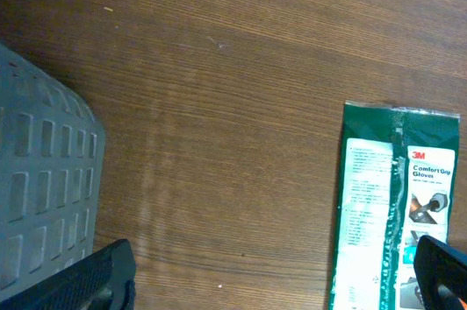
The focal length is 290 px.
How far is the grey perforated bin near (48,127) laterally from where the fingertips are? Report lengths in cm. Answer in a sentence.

It's 16.0 centimetres to the left.

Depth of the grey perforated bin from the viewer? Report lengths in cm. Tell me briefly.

Somewhere near 19.9 centimetres.

